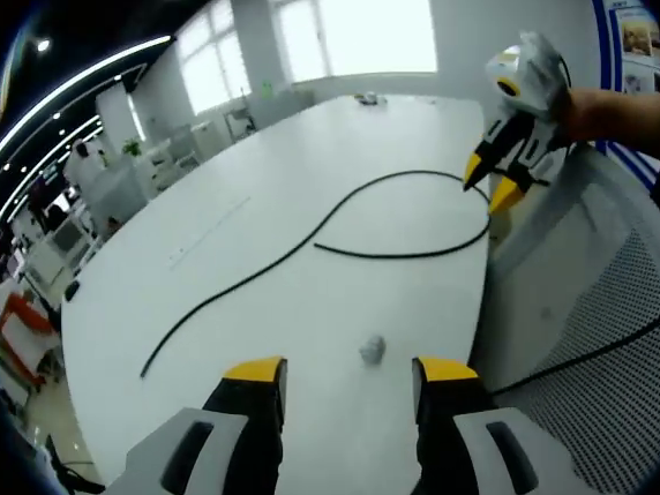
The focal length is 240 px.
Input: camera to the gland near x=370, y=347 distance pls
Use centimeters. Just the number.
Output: 26.3
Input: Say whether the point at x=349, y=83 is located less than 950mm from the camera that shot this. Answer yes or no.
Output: no
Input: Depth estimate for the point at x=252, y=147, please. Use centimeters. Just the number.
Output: 102.3
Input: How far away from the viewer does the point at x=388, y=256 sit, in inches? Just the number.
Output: 14.7
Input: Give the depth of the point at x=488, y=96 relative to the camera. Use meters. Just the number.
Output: 1.446
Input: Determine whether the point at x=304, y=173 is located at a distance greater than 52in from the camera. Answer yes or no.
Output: no
